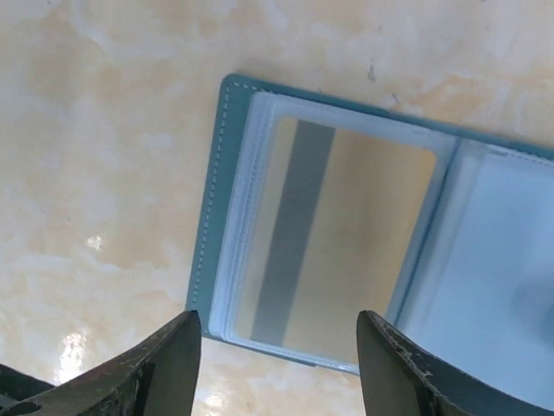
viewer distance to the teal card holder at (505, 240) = 15.6 cm
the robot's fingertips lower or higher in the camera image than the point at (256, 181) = Lower
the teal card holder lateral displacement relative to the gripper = Right: 7.8 cm
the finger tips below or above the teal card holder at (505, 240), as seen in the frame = Below
